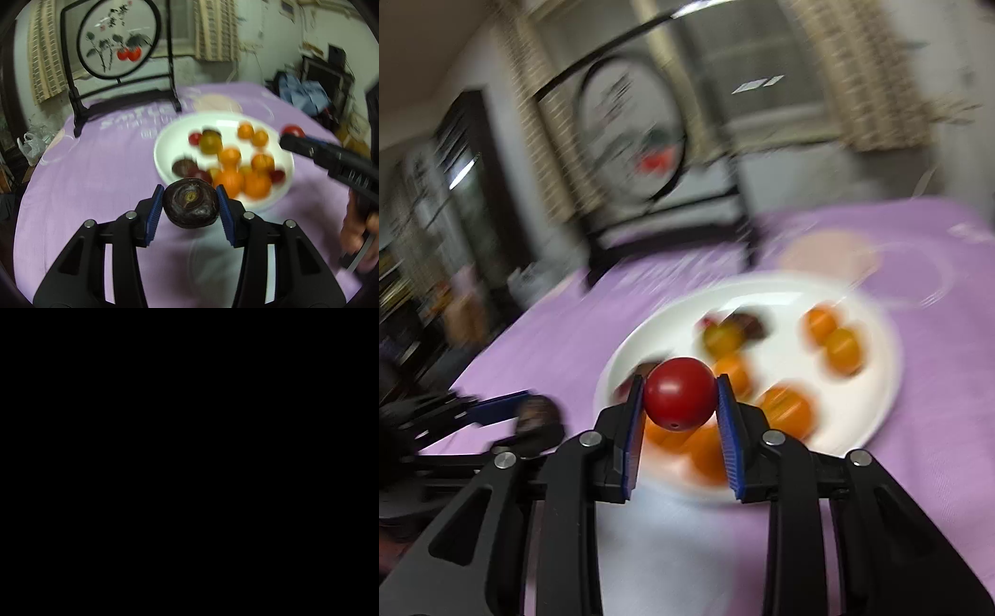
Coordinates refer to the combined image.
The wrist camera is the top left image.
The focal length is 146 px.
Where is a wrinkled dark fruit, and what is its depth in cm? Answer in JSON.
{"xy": [191, 206], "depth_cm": 10.2}
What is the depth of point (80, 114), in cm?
38.2
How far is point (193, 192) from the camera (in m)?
0.107
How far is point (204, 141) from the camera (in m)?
0.257
